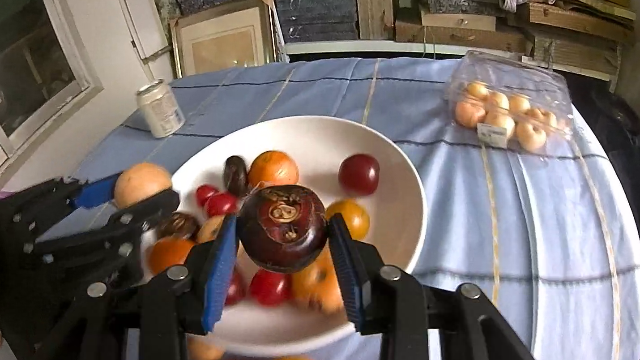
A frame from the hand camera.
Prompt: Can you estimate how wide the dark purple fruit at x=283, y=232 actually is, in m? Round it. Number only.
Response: 0.04

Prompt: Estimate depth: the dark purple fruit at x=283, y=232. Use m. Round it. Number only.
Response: 0.10

